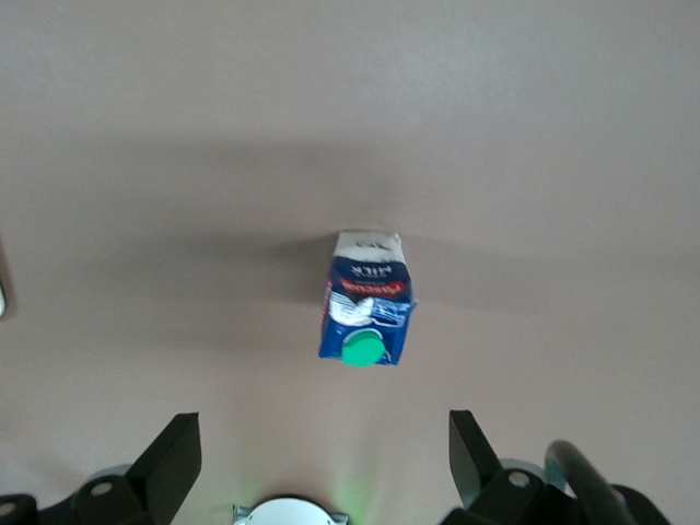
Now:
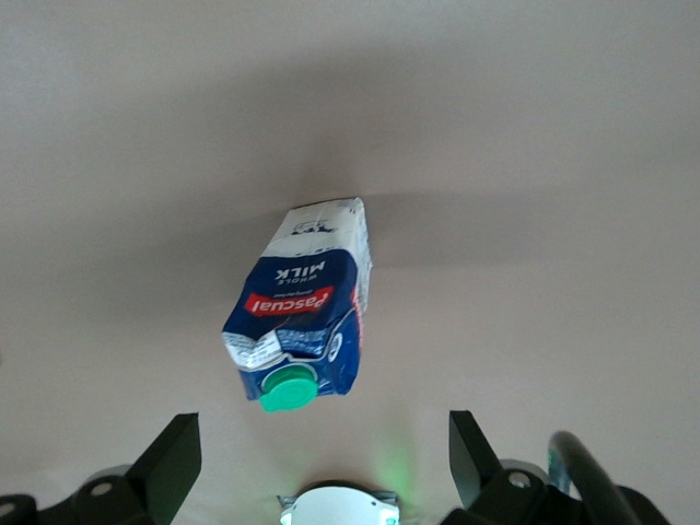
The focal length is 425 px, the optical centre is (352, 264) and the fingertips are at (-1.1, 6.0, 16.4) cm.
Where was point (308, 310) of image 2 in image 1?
[387, 294]
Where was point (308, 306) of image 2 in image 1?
[386, 292]
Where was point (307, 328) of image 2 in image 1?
[395, 301]
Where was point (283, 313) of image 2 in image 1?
[367, 293]
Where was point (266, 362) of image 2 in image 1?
[358, 321]
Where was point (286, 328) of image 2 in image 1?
[378, 299]
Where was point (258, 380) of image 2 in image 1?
[344, 336]
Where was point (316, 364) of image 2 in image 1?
[391, 332]
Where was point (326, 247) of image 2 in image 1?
[388, 259]
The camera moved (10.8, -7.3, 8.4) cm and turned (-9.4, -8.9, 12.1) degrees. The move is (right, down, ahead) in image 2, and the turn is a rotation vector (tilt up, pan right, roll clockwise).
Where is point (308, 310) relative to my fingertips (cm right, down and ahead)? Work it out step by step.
In image 1: (387, 294)
Lens distortion: small
Corrected for the turn = (387, 294) rotated by (9.4, 8.9, -12.1) degrees = (453, 209)
Shift in x = 453 - 308 = 145 px
Pixels from centre = 453 - 352 = 101 px
Depth = (focal length * move right - pixels from centre * move ahead) / shift = (425 * 10.8 - 101 * 8.4) / 145 = (4590 - 848.4) / 145 = 3741.6 / 145 = 25.8 cm
Right of the camera = (x - centre x) * depth / focal length = (308 - 352) * 25.8 / 425 = -2.7 cm
Down from the camera = (y - centre y) * depth / focal length = (310 - 264) * 25.8 / 425 = 2.8 cm
Offset = (right, down, depth) - fingertips = (-2.7, 2.8, 25.8) - (-1.1, 6.0, 16.4) = (-1.6, -3.2, 9.4) cm
Would the fingertips close on that exact spot? no
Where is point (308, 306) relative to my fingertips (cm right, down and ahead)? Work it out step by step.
In image 1: (386, 292)
Lens distortion: small
Corrected for the turn = (386, 292) rotated by (9.4, 8.9, -12.1) degrees = (452, 207)
Shift in x = 452 - 308 = 144 px
Pixels from centre = 452 - 352 = 100 px
Depth = (focal length * move right - pixels from centre * move ahead) / shift = (425 * 10.8 - 100 * 8.4) / 144 = (4590 - 840) / 144 = 3750 / 144 = 26.0 cm
Right of the camera = (x - centre x) * depth / focal length = (308 - 352) * 26.0 / 425 = -2.7 cm
Down from the camera = (y - centre y) * depth / focal length = (306 - 264) * 26.0 / 425 = 2.6 cm
Offset = (right, down, depth) - fingertips = (-2.7, 2.6, 26.0) - (-1.1, 6.0, 16.4) = (-1.6, -3.4, 9.6) cm
Would the fingertips close on that exact spot? no
